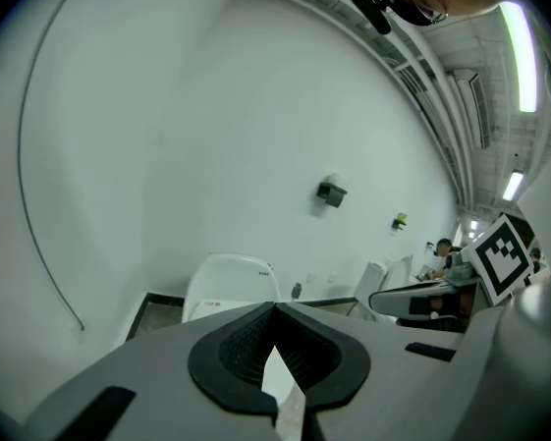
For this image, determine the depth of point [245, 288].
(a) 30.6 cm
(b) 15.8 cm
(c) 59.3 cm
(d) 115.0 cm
(c) 59.3 cm
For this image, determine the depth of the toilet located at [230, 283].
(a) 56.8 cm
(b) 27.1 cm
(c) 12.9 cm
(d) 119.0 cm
(a) 56.8 cm
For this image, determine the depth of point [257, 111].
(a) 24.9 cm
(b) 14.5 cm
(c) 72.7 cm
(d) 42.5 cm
(c) 72.7 cm
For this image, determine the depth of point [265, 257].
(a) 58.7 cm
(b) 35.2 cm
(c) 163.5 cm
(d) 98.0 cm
(d) 98.0 cm
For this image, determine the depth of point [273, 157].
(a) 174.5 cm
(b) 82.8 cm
(b) 82.8 cm
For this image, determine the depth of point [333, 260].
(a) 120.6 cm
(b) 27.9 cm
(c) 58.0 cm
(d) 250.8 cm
(a) 120.6 cm
